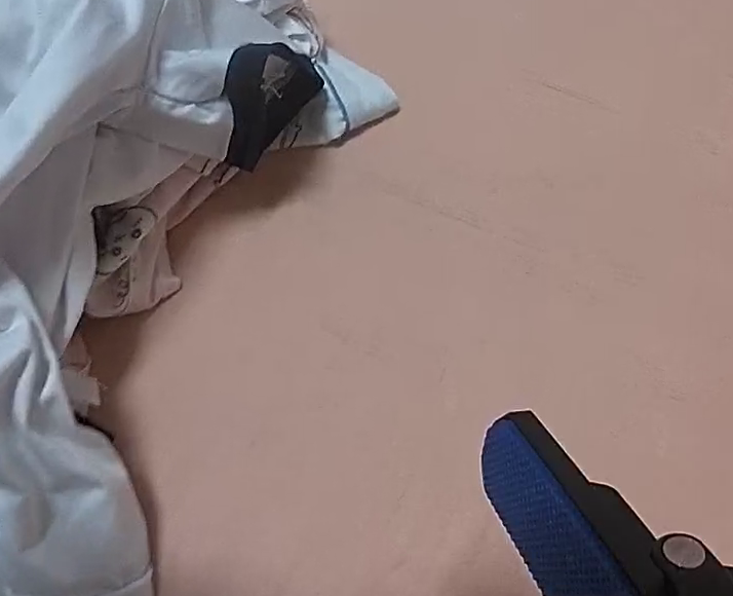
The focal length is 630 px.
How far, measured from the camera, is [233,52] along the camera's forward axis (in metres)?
0.25

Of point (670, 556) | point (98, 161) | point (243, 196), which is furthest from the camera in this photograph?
point (243, 196)

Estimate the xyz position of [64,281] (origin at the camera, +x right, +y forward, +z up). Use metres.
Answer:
(-0.120, 0.234, 0.005)

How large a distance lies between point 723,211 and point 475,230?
15.1 centimetres

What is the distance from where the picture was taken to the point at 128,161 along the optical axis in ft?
0.85

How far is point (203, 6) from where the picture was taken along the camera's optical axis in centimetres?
26.2

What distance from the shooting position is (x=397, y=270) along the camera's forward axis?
1.029 ft

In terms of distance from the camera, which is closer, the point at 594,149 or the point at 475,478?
the point at 475,478

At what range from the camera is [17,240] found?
21.7 cm

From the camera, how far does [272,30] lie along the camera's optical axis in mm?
306

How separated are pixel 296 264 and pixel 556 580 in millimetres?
238

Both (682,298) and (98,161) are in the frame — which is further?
(682,298)

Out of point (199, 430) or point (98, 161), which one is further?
point (199, 430)

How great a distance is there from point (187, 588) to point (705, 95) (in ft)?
1.31

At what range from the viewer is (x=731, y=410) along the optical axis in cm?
28.1

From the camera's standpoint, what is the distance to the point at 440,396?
0.957 ft

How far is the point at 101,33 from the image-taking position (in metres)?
0.21

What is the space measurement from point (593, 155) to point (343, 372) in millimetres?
182

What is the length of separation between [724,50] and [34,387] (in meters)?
0.45

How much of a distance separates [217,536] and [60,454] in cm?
8.9

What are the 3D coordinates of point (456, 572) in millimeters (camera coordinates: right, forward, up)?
(44, 262, -121)

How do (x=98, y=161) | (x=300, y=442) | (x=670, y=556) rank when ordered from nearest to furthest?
1. (x=670, y=556)
2. (x=98, y=161)
3. (x=300, y=442)

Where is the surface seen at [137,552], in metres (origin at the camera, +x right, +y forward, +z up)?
(-0.090, 0.237, -0.108)
